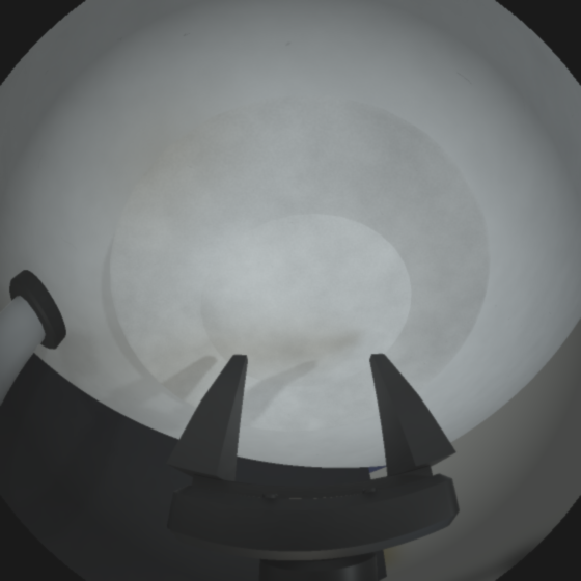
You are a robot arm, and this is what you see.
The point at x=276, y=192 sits 8.9 cm from the gripper's fingertips.
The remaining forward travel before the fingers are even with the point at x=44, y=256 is 1.4 cm.
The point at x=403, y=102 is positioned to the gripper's right.
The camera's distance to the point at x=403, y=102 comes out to 6.9 cm.
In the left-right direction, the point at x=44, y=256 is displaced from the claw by 21.6 cm to the left.
